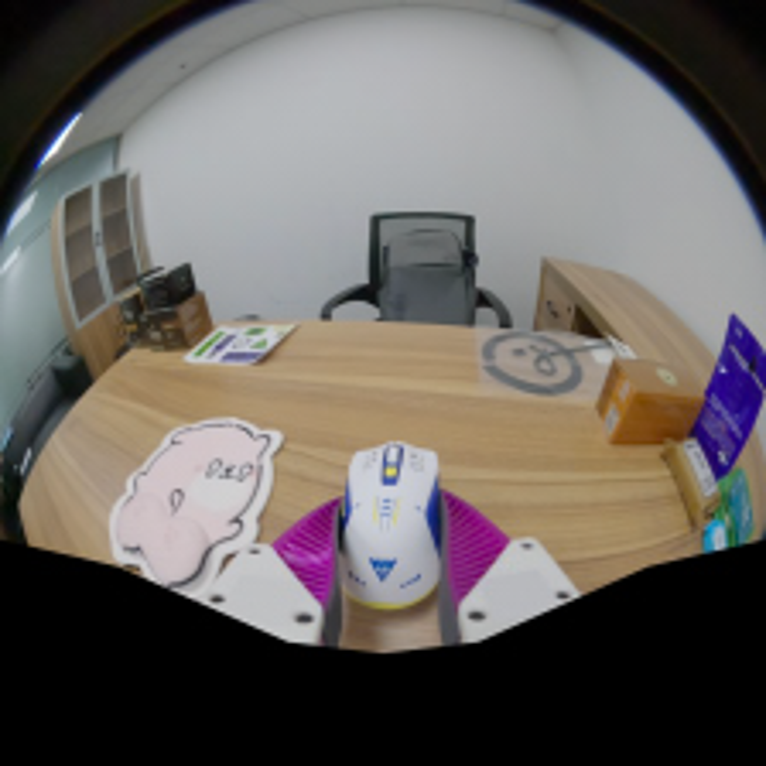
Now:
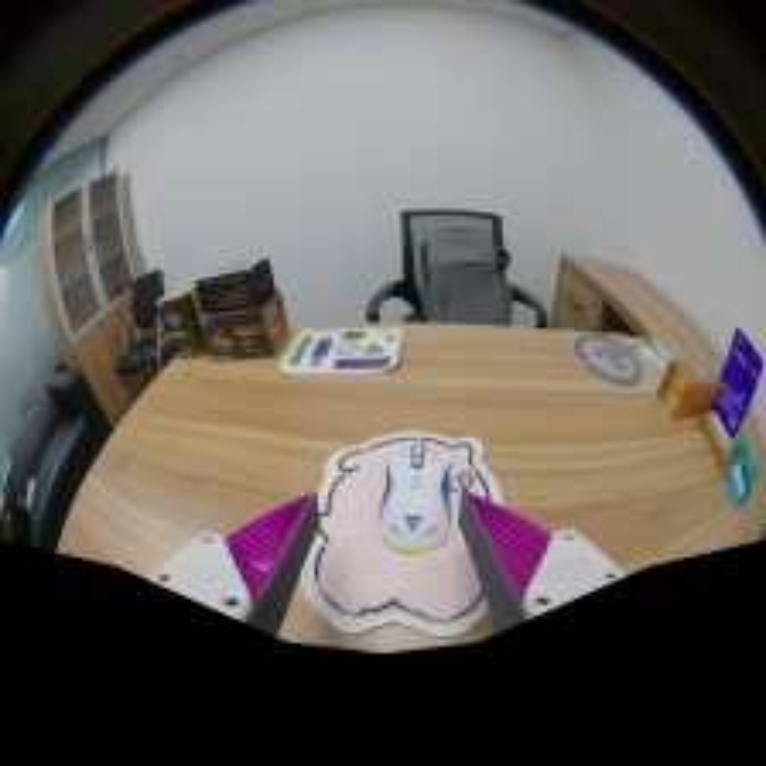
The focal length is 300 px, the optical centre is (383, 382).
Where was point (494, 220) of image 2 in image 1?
[466, 221]
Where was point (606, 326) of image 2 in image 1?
[581, 333]
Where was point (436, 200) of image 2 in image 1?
[417, 203]
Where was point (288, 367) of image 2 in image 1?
[191, 358]
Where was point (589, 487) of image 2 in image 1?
hidden
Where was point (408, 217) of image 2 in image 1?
[378, 220]
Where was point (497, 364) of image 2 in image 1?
[366, 361]
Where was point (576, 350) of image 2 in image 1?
[484, 349]
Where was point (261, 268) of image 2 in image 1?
[180, 272]
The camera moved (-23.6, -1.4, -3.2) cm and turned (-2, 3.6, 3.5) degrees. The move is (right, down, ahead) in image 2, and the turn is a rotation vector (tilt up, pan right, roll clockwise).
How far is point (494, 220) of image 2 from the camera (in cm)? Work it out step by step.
In image 1: (466, 221)
Lens distortion: too large to triangulate
Estimated depth ≈ 105.6 cm
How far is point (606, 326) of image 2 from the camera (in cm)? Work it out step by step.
In image 1: (581, 333)
Lens distortion: too large to triangulate
Estimated depth ≈ 79.0 cm
